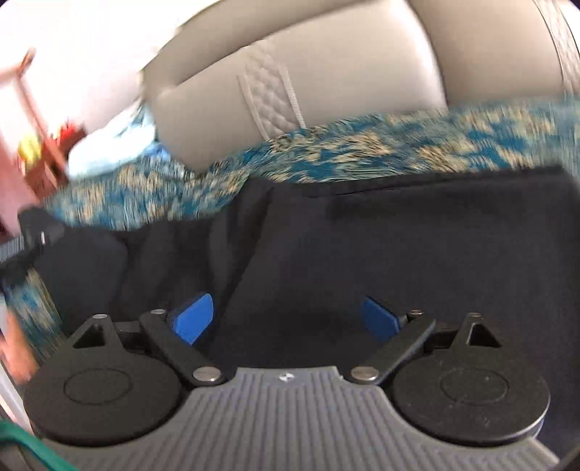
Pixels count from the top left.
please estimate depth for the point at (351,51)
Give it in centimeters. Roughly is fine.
It's about 41 centimeters away.
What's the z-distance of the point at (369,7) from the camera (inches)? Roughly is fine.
Its depth is about 15 inches.
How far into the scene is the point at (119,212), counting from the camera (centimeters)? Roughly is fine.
50 centimeters, roughly.
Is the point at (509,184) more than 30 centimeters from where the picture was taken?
No.
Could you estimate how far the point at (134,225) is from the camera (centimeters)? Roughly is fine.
Maybe 51 centimeters.
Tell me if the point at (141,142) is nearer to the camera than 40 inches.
Yes.
